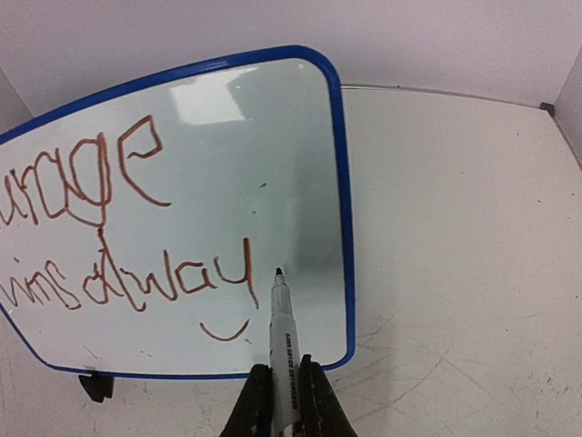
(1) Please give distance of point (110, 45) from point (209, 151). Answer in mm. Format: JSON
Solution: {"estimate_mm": 494}
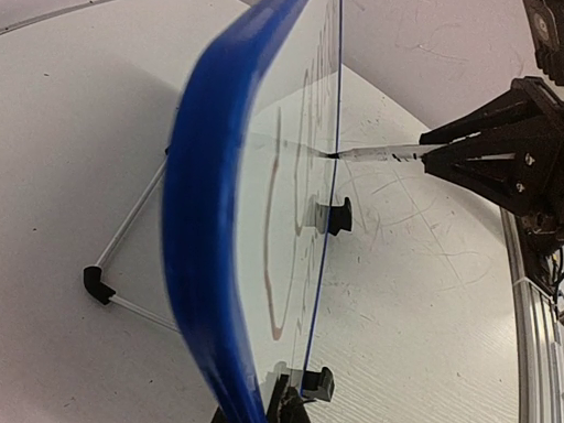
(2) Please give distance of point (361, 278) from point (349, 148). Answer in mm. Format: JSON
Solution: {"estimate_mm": 186}
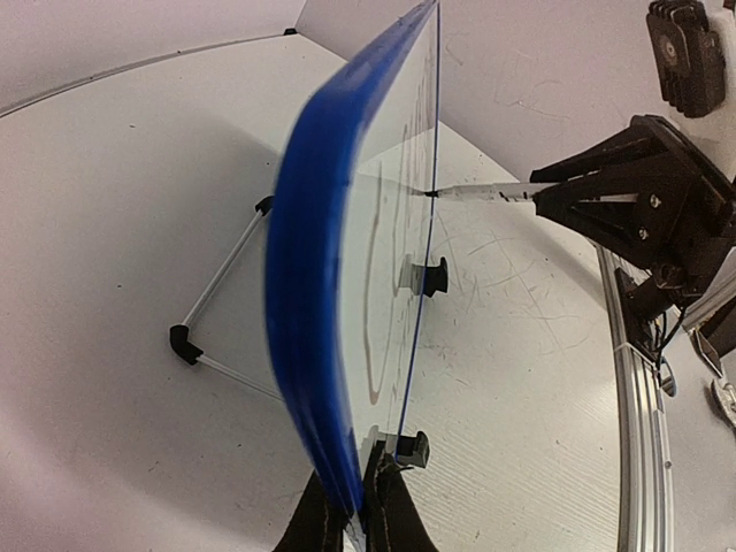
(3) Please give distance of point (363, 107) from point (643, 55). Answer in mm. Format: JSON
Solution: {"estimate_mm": 713}
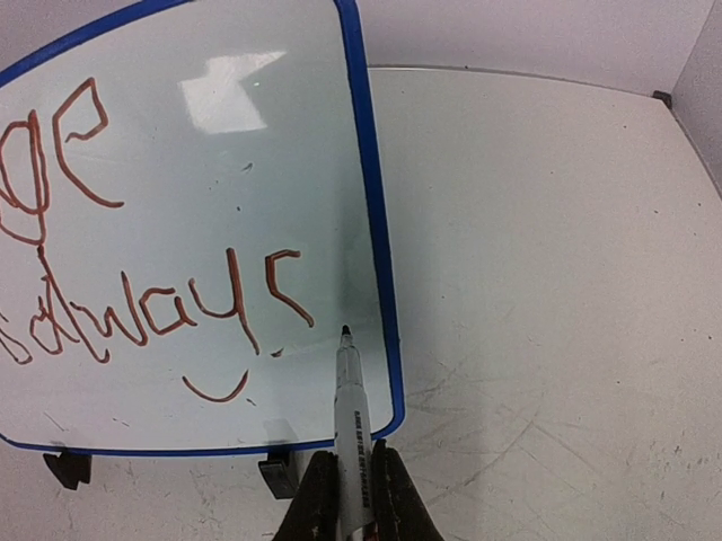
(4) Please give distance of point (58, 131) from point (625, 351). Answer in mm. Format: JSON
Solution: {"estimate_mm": 338}
